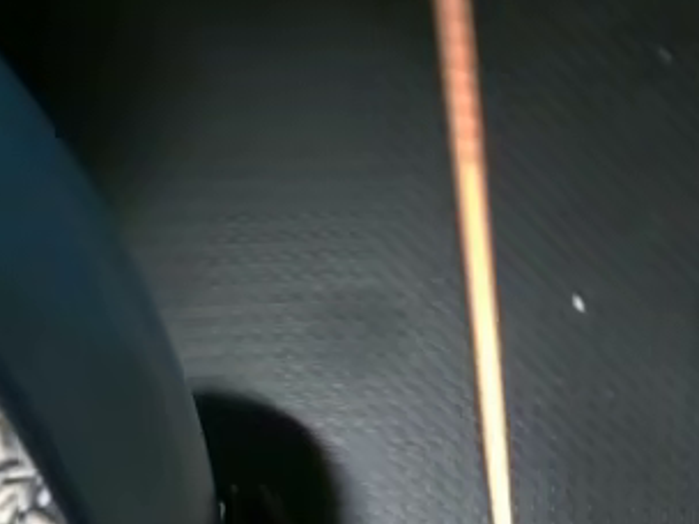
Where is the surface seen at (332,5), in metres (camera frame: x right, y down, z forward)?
(-0.006, -0.077, 0.227)

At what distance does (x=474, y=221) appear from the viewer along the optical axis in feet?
0.812

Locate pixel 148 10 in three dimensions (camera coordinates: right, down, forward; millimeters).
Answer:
(-61, -76, 217)

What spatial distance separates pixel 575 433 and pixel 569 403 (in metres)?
0.011

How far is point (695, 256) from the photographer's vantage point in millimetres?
263

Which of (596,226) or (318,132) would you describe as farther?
(596,226)

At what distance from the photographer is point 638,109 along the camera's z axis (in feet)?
0.821

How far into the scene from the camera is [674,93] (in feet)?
0.825

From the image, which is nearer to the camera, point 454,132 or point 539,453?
point 454,132

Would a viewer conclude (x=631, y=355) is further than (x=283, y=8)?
Yes

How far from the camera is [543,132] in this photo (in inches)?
9.70

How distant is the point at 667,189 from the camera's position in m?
0.257

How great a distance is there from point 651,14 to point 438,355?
4.82 inches

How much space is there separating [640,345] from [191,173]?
0.157m

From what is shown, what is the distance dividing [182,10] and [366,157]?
7.2 cm

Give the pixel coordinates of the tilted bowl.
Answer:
[19, 237]

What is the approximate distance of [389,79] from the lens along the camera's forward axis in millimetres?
234

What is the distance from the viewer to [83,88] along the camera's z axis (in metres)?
0.217
